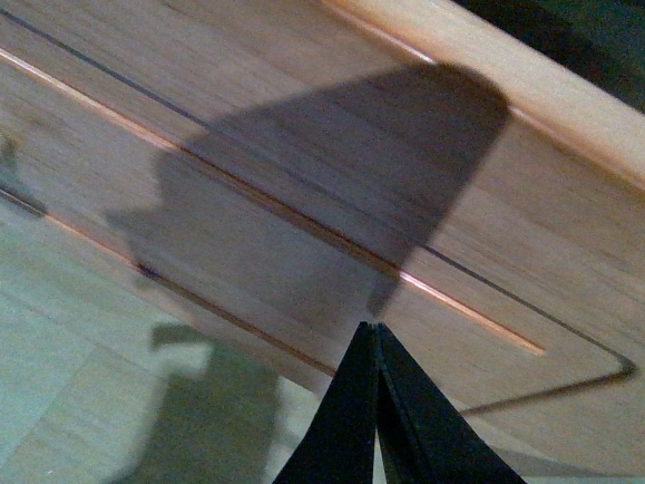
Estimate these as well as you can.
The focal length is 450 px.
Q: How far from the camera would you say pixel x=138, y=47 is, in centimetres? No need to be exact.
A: 8cm
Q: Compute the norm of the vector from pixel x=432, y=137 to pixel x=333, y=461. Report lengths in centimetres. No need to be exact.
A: 5cm
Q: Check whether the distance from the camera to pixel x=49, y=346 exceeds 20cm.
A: yes
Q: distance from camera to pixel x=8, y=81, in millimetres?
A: 106mm
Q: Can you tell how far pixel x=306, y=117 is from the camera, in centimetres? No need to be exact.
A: 7cm
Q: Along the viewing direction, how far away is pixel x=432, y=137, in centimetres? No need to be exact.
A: 7cm
